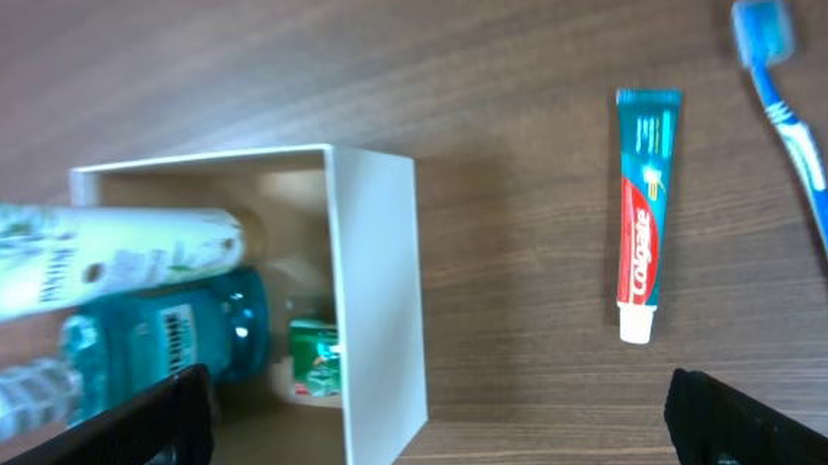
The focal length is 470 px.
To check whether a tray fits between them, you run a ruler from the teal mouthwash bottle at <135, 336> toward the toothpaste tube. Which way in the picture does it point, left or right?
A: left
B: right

B

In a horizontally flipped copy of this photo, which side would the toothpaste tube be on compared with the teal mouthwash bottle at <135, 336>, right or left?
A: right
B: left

B

